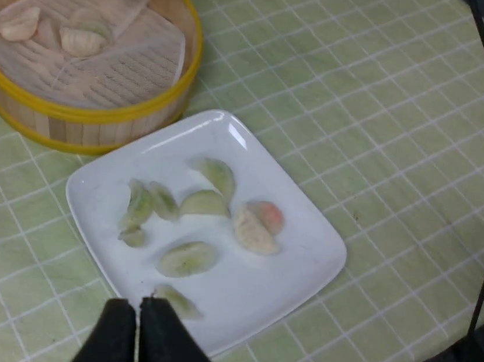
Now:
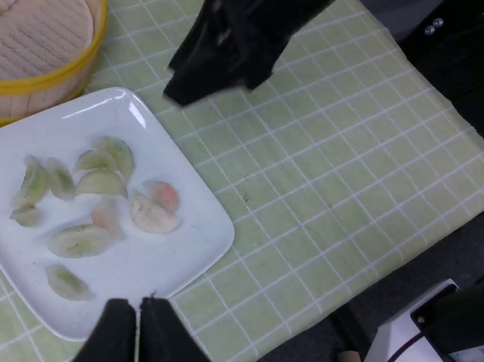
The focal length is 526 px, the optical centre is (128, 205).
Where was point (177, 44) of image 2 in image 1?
[272, 63]
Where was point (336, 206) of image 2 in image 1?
[456, 221]
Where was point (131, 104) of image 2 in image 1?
[230, 125]
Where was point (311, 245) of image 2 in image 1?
[430, 263]
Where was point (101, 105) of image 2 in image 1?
[201, 128]
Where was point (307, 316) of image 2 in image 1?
[430, 339]
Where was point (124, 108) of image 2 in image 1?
[223, 129]
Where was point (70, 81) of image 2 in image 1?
[170, 107]
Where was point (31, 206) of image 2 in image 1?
[137, 227]
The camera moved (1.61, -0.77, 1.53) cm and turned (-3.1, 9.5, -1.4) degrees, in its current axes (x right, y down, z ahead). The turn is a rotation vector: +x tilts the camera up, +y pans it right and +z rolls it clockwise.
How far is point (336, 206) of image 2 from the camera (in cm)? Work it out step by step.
Same point in image 1: (456, 221)
Lens distortion: small
Without the rotation = (456, 221) rotated by (3.1, -9.5, 1.4) degrees = (345, 199)
Shift in x = 345 - 336 = 9 px, too small to triangulate
Depth ≈ 64.1 cm
